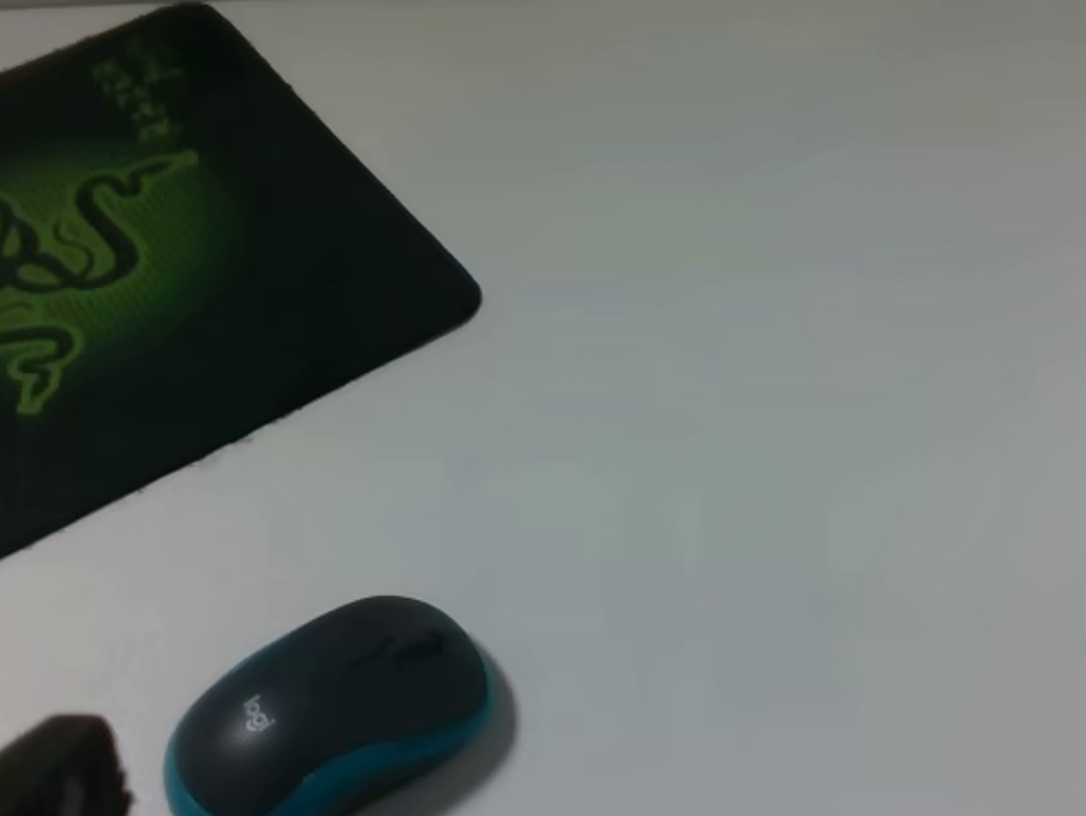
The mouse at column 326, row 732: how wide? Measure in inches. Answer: 2.2 inches.
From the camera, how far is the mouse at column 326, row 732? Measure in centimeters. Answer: 36.9 centimeters.
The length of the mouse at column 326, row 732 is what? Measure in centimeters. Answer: 9.7 centimeters.
